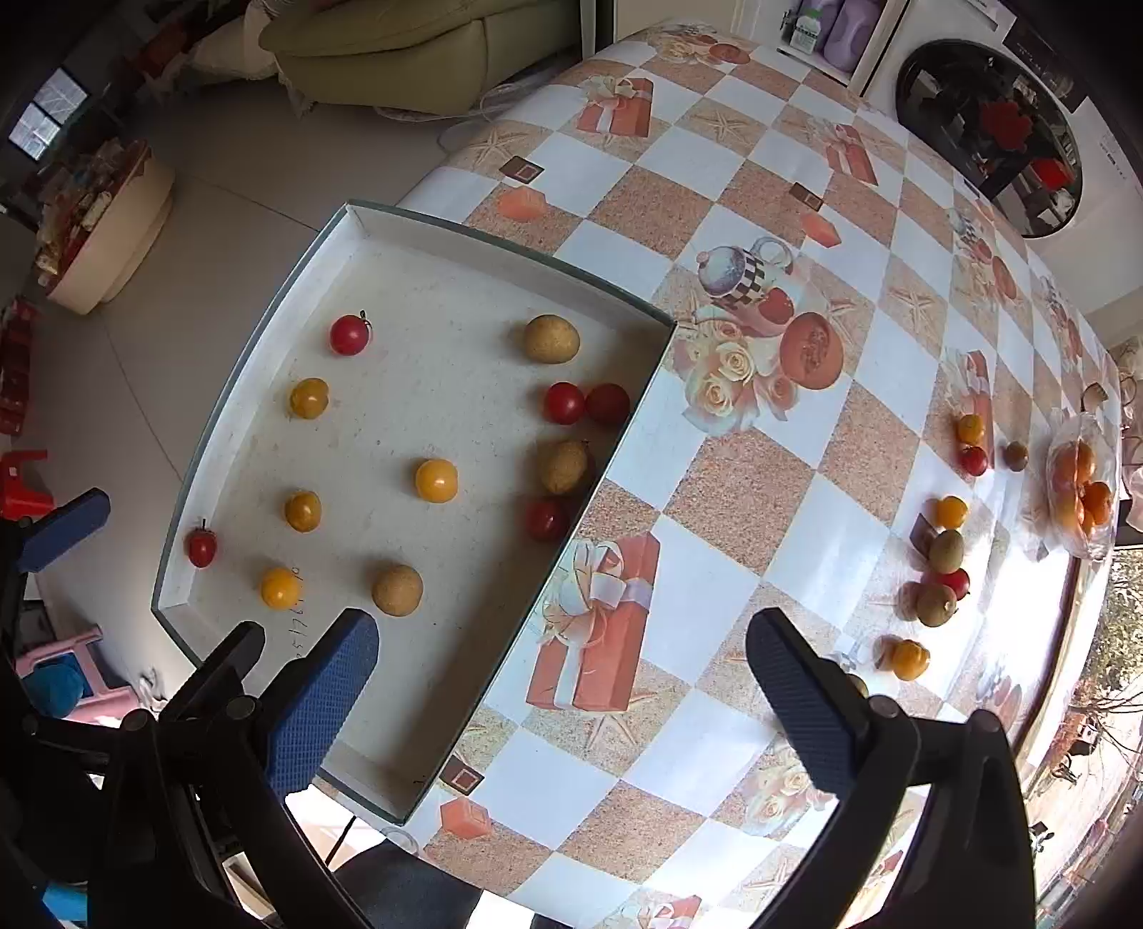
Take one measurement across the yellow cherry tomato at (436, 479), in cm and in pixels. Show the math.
Physical size: about 2.0 cm
Edge pixels: (436, 459), (436, 502)
Size in the image = 502 - 459 = 43 px
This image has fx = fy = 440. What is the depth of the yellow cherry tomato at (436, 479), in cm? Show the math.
Distance from the camera = focal length * physical size / size in the image = 440 * 2.0 / 43 = 20.5 cm
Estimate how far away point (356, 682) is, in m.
0.091
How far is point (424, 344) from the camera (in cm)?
22.3
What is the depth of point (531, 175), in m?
0.238
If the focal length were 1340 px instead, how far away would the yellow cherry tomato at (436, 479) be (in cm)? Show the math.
Distance from the camera = focal length * physical size / size in the image = 1340 * 2.0 / 43 = 62.3 cm
